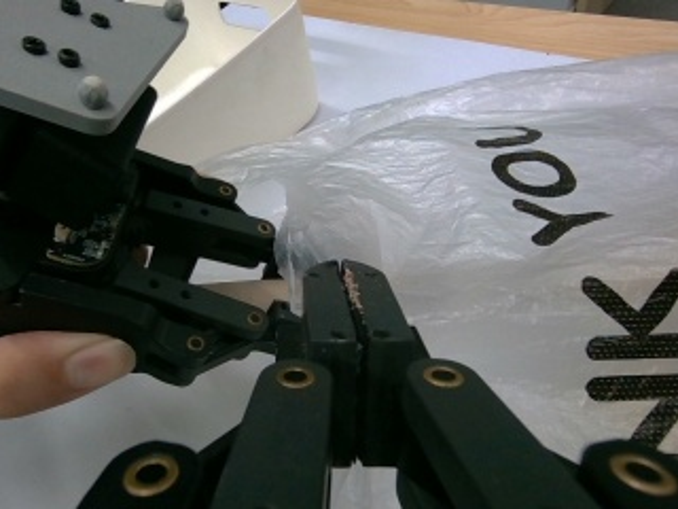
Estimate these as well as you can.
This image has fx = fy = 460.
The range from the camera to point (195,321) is 0.140 metres.
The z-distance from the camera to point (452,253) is 0.182 metres.
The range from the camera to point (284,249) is 0.173 metres.
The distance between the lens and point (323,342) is 0.078 metres.
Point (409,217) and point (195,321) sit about 0.093 metres from each other.
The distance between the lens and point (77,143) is 0.108 metres.
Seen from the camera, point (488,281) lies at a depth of 0.182 metres.
